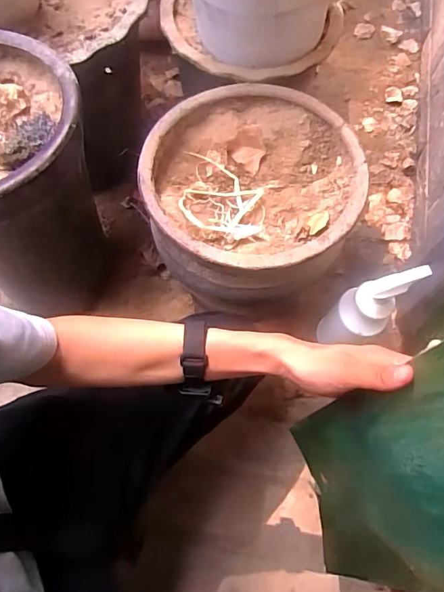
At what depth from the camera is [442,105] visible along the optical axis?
987 mm

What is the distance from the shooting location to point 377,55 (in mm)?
1210

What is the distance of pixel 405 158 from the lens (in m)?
1.07

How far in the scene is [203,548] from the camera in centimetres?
79.2

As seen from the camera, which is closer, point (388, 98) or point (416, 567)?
point (416, 567)

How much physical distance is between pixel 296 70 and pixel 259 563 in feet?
2.65

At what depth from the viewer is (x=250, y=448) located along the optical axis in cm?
83.5

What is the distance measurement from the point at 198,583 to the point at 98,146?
2.533 feet

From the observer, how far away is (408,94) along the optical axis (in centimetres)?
115.3

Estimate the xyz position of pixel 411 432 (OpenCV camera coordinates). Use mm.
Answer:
(168, 118, 418)

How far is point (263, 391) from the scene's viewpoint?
896 millimetres

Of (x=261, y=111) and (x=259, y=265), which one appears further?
(x=261, y=111)

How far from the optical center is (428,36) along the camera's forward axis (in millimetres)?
1180

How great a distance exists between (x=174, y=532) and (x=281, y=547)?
0.18m

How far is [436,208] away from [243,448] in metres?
0.59

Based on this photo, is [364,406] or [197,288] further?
[197,288]

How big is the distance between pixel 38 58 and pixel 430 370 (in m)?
0.61

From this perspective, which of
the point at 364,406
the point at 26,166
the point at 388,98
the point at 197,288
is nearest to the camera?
the point at 364,406

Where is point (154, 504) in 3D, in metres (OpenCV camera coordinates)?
(-0.111, 0.341, 0.806)

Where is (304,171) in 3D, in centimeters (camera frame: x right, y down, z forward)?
(12.9, -19.5, 70.1)

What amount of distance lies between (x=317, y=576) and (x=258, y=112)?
0.75 m

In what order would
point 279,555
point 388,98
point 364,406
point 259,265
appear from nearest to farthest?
point 364,406, point 259,265, point 279,555, point 388,98

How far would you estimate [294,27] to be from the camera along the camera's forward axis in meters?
0.68
